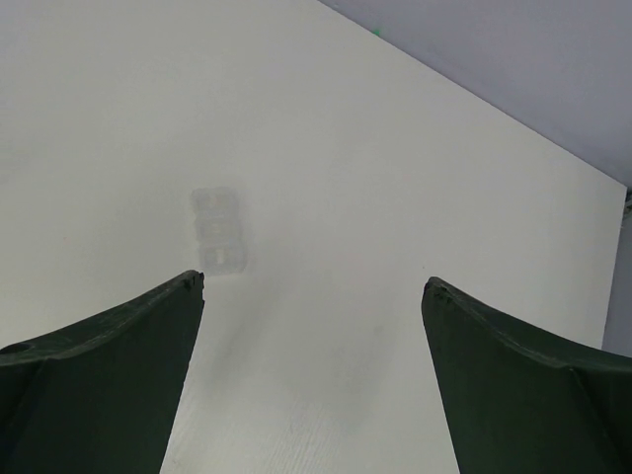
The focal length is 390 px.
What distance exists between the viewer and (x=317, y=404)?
1.181 ft

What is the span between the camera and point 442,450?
1.224 feet

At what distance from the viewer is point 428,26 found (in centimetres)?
51.5

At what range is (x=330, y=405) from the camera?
1.189 ft

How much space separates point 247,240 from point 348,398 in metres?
0.183

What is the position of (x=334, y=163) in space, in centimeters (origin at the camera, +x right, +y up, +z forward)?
(1.9, 8.5, 45.0)

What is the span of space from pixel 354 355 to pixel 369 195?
179 millimetres

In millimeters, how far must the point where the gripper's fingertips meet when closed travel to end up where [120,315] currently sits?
69

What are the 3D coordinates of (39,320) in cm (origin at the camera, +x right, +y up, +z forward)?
(-23.9, -7.2, 33.0)

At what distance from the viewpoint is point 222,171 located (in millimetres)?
414

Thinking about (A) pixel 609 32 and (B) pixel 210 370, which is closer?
(B) pixel 210 370

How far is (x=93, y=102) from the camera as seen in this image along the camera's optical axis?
40.6cm

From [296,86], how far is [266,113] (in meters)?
0.058

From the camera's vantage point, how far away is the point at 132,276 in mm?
359

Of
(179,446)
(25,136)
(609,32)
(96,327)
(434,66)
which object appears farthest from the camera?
(434,66)

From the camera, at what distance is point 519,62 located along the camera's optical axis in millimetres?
496

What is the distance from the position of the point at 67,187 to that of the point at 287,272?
229 millimetres

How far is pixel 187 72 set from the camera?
1.458 feet

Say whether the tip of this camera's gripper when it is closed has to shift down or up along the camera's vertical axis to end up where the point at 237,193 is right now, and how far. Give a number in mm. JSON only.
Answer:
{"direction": "up", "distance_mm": 64}

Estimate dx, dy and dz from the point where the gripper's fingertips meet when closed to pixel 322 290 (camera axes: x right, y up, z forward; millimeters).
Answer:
(8, -38, 248)

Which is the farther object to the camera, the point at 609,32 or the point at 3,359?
the point at 609,32

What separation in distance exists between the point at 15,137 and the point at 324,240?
0.323 meters

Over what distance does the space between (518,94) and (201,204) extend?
0.452m

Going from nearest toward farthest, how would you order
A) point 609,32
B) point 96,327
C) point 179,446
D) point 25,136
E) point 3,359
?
point 3,359, point 96,327, point 179,446, point 25,136, point 609,32

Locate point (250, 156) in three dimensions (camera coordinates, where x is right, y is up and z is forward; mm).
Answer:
(-74, 89, 428)

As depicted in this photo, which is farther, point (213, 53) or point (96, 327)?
point (213, 53)

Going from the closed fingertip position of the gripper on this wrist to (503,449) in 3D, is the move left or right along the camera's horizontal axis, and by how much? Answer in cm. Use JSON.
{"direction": "right", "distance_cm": 4.3}
